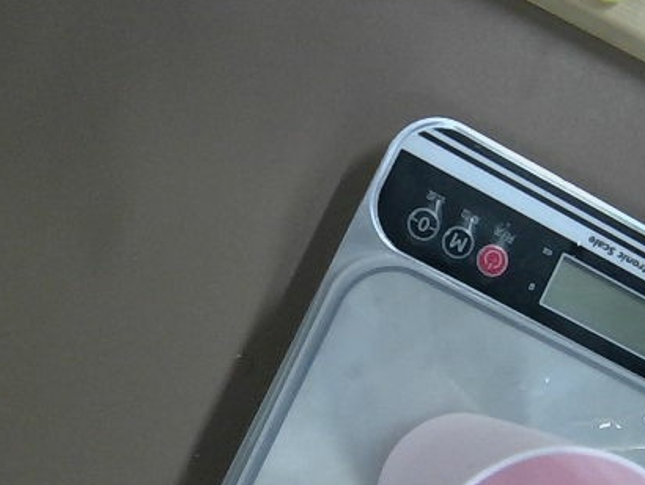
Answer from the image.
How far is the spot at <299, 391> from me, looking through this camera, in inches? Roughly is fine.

10 in

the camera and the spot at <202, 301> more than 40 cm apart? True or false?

False

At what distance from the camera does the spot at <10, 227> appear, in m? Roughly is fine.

0.27 m

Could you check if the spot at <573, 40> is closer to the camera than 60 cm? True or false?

True

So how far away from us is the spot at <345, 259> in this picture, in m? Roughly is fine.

0.26 m

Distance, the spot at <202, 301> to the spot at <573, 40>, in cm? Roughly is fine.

18 cm

